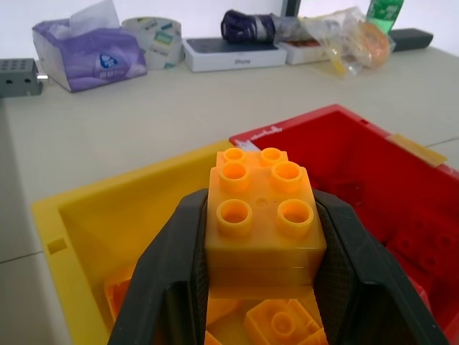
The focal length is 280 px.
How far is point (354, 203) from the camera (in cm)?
23.7
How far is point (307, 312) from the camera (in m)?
0.158
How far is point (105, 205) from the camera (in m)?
0.152
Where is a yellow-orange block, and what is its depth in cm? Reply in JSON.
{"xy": [277, 321], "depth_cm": 15.6}
